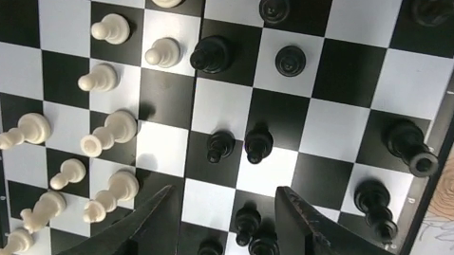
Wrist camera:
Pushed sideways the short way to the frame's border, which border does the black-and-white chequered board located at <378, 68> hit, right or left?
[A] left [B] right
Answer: B
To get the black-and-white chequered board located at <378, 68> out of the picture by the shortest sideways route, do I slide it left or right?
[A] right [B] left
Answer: A
